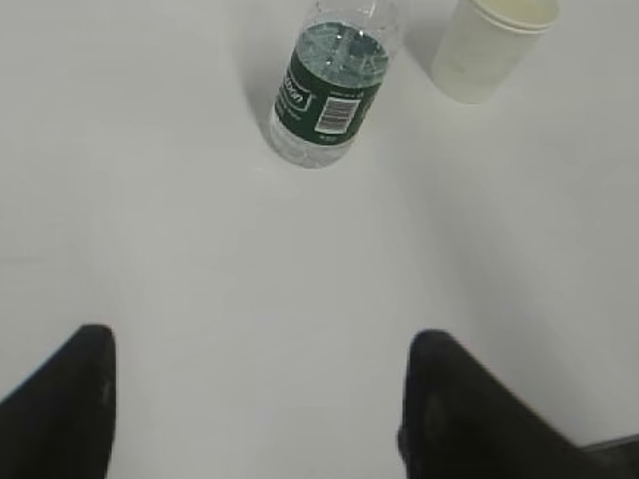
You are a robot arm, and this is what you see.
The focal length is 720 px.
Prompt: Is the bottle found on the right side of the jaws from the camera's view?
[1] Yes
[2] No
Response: 1

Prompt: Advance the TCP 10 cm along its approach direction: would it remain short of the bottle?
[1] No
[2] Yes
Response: 2

